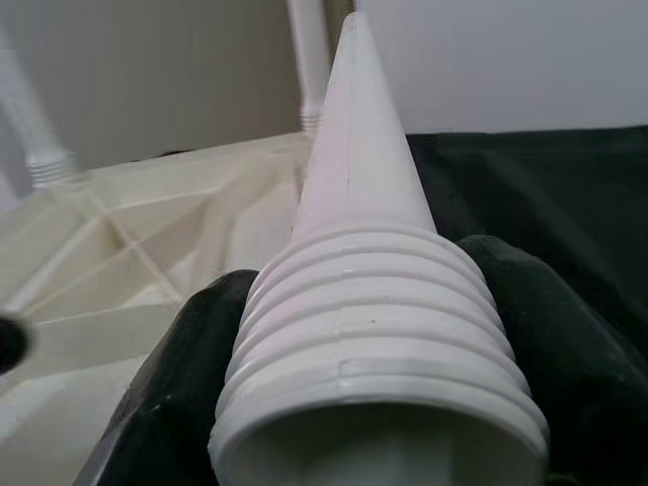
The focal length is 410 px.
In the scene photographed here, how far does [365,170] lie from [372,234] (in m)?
0.035

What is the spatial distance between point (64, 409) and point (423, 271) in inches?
7.82

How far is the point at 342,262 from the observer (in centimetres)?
6.1

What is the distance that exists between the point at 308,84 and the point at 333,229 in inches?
16.84

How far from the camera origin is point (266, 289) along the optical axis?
0.066m

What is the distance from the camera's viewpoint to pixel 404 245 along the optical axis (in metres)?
0.064

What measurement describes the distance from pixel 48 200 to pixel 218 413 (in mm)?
465

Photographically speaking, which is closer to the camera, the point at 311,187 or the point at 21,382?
the point at 311,187

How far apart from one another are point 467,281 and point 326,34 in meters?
0.447

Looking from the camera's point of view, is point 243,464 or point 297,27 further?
point 297,27

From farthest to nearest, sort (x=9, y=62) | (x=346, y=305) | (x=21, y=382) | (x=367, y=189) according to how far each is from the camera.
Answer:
(x=9, y=62) → (x=21, y=382) → (x=367, y=189) → (x=346, y=305)

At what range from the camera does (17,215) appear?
39.2cm

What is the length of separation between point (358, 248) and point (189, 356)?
0.101ft

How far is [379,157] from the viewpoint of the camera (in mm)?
103

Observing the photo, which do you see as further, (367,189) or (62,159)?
(62,159)

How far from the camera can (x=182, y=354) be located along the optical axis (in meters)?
0.063

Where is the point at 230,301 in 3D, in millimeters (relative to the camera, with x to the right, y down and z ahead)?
(-17, 11, 74)

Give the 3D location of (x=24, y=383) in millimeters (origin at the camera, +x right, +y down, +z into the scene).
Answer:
(-149, 72, 202)

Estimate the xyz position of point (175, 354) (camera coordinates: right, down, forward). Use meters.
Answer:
(-0.023, 0.018, 0.063)

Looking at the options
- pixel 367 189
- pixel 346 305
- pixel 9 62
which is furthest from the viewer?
pixel 9 62

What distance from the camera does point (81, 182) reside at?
464 millimetres

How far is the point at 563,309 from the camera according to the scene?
0.061m

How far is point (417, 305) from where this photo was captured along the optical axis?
0.056 m
